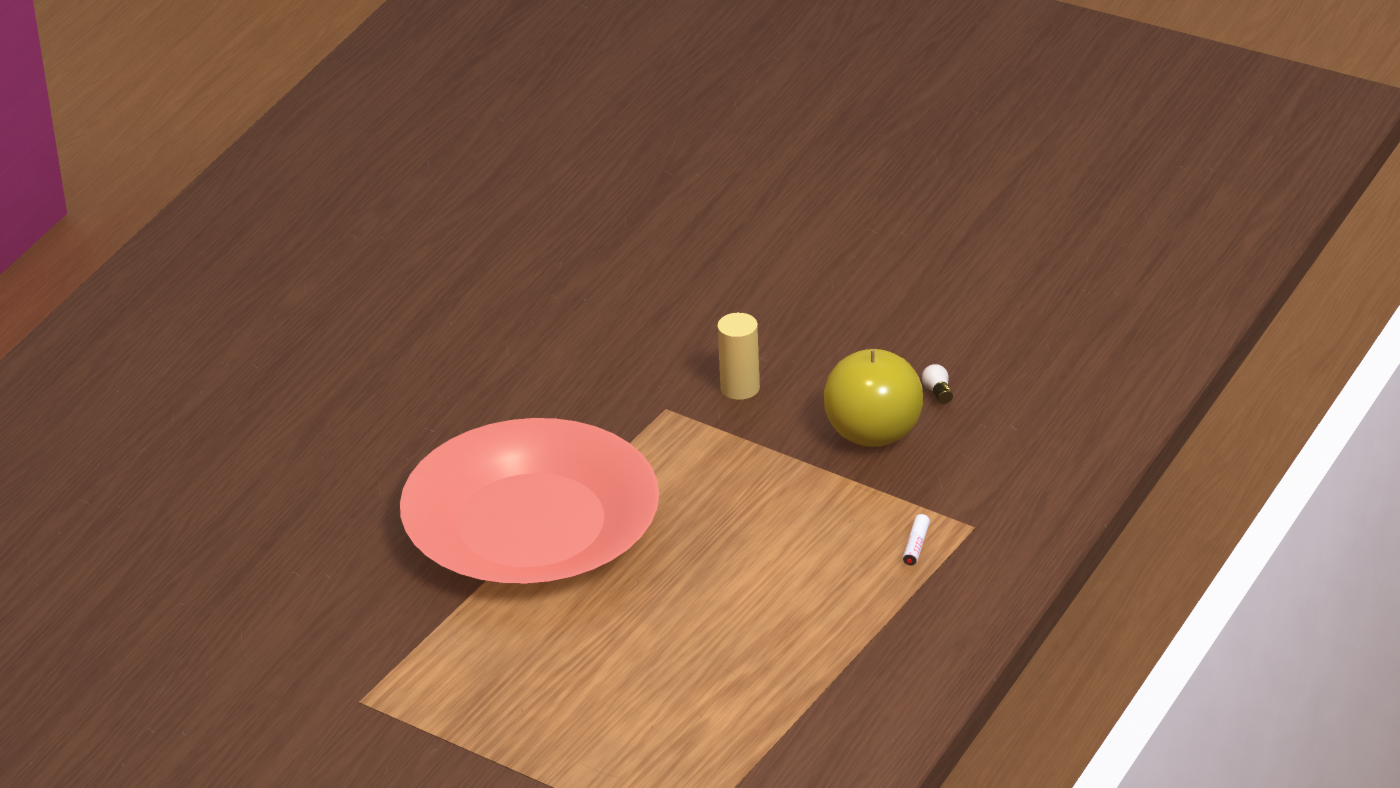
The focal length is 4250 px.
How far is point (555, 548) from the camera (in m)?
2.937
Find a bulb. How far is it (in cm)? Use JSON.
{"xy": [937, 382], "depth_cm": 305.0}
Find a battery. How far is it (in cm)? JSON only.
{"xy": [916, 540], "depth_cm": 291.9}
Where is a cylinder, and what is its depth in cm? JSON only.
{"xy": [738, 355], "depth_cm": 304.3}
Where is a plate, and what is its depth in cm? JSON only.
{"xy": [529, 500], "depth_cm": 298.0}
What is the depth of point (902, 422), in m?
2.988
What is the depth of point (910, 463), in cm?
300.3
